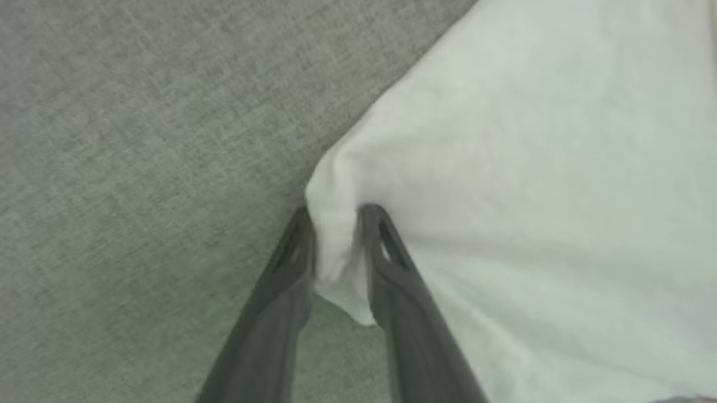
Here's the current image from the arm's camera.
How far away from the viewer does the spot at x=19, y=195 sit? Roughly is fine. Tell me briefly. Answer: Looks like 0.08 m.
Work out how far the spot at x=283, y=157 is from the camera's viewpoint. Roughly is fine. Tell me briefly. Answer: About 0.08 m.
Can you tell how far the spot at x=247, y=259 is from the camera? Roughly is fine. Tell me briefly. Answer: 0.09 m or so.
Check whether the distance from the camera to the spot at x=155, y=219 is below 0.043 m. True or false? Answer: False
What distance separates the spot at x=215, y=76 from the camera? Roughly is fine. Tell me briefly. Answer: Approximately 0.08 m.
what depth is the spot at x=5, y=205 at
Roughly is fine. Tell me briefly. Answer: Approximately 0.08 m.
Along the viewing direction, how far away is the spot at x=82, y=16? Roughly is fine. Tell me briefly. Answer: The depth is 0.07 m.
